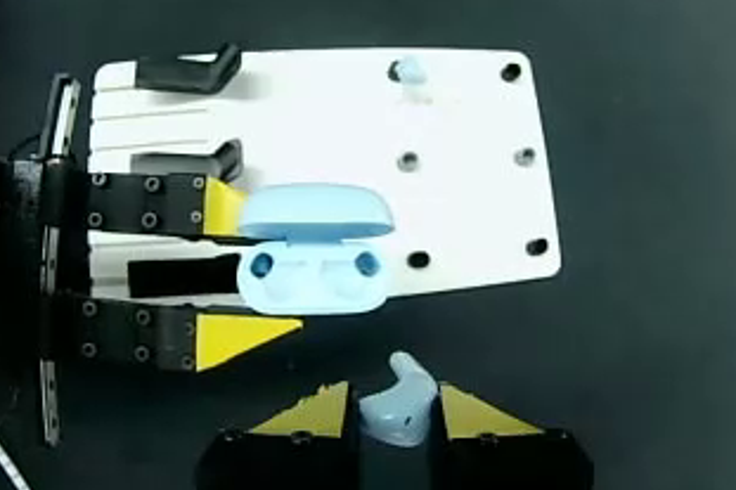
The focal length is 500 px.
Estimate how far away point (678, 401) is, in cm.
33.2
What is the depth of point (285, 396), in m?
0.277
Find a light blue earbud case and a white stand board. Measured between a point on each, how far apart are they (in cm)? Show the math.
Light blue earbud case: pixel (315, 282), depth: about 15.3 cm
White stand board: pixel (455, 152), depth: about 31.7 cm
Difference across the image: about 8.4 cm
Depth difference = 31.7 - 15.3 = 16.4 cm
Straight-line distance = sqrt(difference across the image^2 + depth difference^2) = sqrt(8.4^2 + 16.4^2) = 18.4 cm
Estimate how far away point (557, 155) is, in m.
0.341
